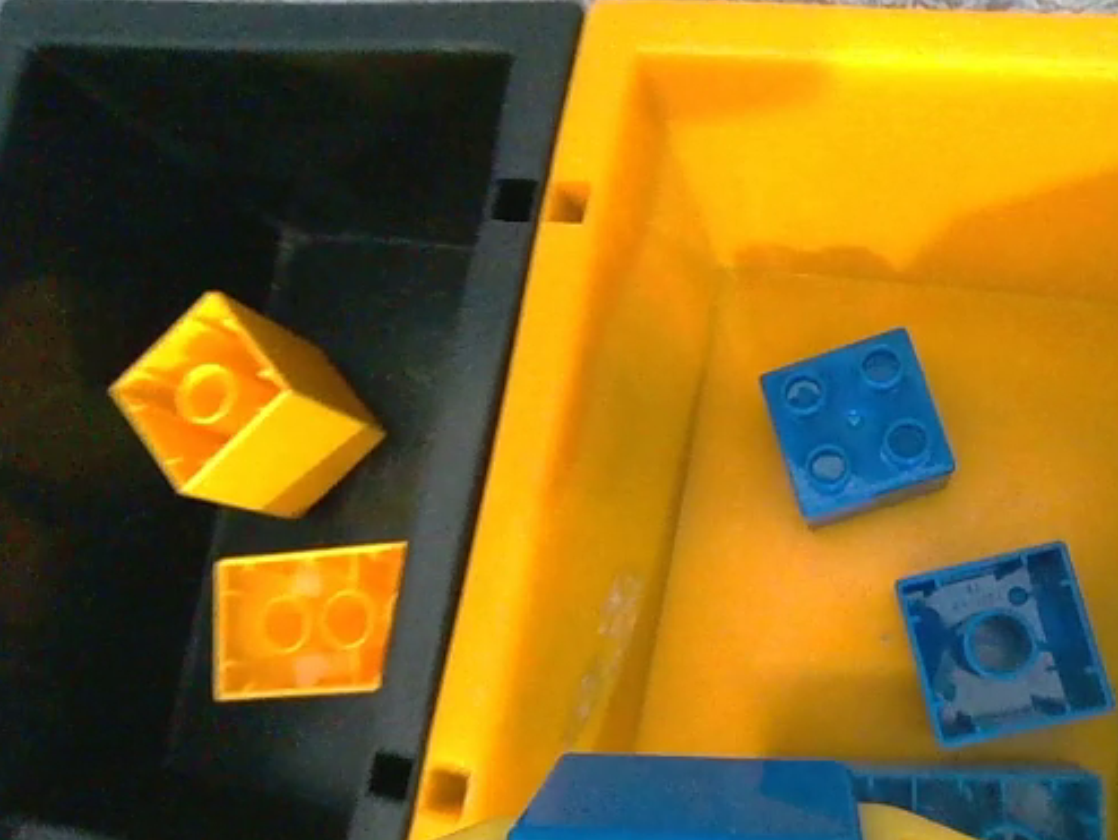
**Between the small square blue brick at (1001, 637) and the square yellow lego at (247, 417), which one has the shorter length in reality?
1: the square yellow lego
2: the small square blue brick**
2

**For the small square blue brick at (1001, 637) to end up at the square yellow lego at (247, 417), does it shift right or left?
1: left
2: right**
1

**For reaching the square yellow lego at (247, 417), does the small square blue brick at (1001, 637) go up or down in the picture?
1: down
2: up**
2

